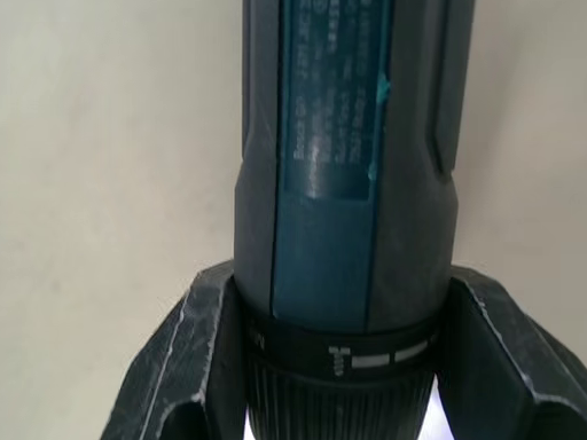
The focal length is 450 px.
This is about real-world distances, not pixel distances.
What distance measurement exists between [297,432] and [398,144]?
0.053 metres

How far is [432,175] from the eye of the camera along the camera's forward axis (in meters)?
0.065

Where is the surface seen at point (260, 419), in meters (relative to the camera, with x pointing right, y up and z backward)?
(-0.006, -0.038, -0.085)

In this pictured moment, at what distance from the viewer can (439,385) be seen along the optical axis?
8.4 centimetres

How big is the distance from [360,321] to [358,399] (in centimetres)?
1.6

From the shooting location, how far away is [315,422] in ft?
0.253

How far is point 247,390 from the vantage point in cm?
8.3

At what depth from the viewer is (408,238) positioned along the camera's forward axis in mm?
66

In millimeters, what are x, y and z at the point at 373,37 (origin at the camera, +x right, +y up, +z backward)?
(10, 24, -58)

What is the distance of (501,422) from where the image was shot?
63 millimetres

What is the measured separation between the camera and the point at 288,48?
0.201 ft

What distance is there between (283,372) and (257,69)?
0.048 metres

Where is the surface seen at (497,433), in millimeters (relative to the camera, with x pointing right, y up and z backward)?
(29, -31, -63)

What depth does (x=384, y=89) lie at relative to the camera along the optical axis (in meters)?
0.060

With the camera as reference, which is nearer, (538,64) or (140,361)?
(140,361)

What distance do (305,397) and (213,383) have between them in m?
0.020

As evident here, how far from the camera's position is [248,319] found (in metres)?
0.076

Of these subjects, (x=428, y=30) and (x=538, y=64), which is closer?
(x=428, y=30)

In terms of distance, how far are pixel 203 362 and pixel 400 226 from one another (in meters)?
0.033

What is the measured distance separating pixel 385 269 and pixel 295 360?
0.022 meters
